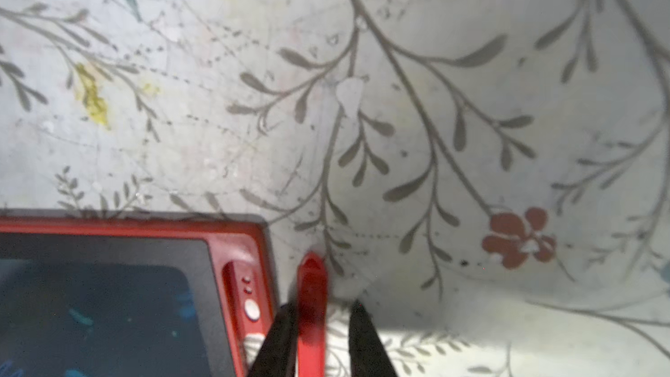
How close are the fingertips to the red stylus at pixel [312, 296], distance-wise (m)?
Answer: 0.012 m
